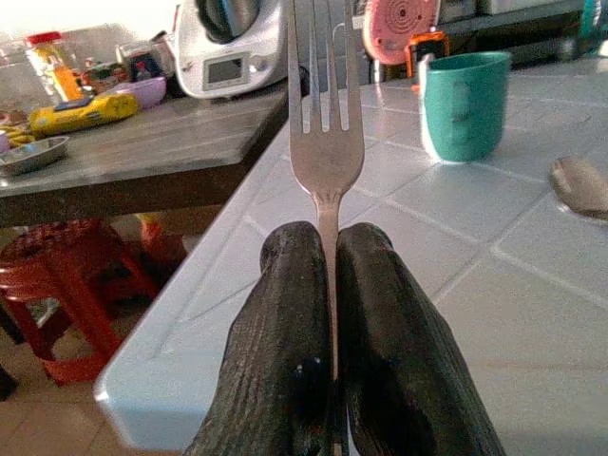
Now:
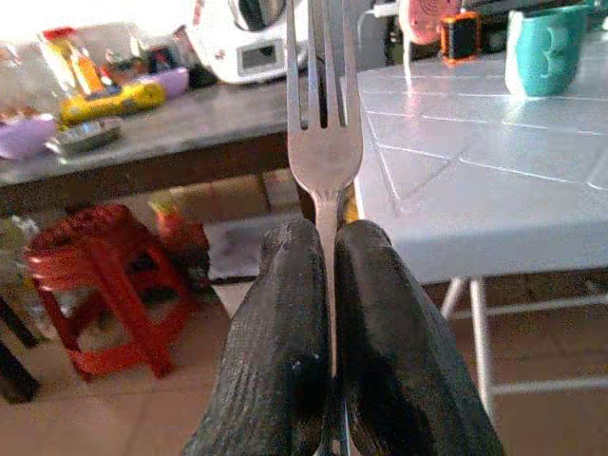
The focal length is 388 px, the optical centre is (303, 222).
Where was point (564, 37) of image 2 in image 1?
[472, 96]
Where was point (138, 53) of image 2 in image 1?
[120, 59]
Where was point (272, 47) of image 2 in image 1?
[240, 60]
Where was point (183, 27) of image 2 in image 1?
[163, 33]
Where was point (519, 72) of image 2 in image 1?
[429, 130]
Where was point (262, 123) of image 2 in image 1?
[184, 158]
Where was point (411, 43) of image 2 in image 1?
[380, 62]
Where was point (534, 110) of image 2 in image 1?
[436, 182]
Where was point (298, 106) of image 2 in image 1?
moved
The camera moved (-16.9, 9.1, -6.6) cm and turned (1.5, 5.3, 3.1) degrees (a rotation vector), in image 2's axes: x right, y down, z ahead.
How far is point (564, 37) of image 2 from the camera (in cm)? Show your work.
In image 1: (472, 96)
Lens distortion: small
Corrected for the turn = (472, 96) rotated by (-1.5, -5.3, -3.1) degrees = (423, 104)
Disparity in x = 423 - 564 = -141 px
Pixels from centre = 423 - 303 = 120 px
Depth = (focal length * move right - pixels from centre * move ahead) / disparity = (388 * (-16.9) - 120 * (-6.6)) / (-141) = (-6557.2 - (-792)) / (-141) = -5765.2 / (-141) = 40.9 cm
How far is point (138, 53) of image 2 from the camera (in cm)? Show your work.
In image 1: (120, 59)
Lens distortion: small
Corrected for the turn = (120, 59) rotated by (-1.5, -5.3, -3.1) degrees = (67, 74)
Disparity in x = 67 - 138 = -71 px
Pixels from centre = 67 - 303 = -236 px
Depth = (focal length * move right - pixels from centre * move ahead) / disparity = (388 * (-16.9) - (-236) * (-6.6)) / (-71) = (-6557.2 - 1557.6) / (-71) = -8114.8 / (-71) = 114.3 cm
